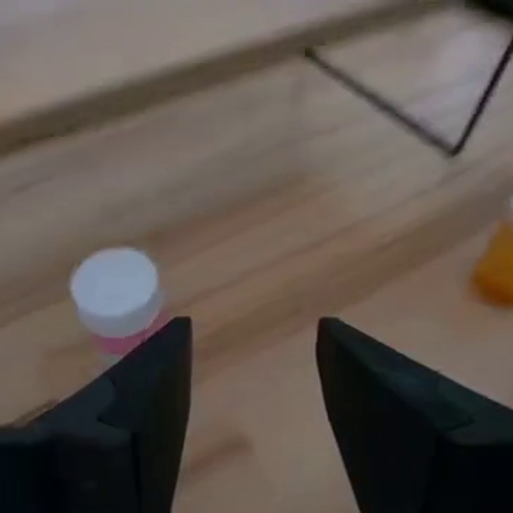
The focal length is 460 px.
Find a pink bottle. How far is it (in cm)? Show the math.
Location: (118, 302)
Edge pixels: (107, 248), (126, 339)
Apparent size = √((126 − 107)² + (339 − 248)²) = 93 px
Physical size ≈ 4.3 cm
Depth = focal length × physical size ÷ apparent size = 460 × 4.3 ÷ 93 = 21.3 cm
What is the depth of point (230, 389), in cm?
25.7
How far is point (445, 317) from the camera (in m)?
0.288
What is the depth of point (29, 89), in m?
0.174
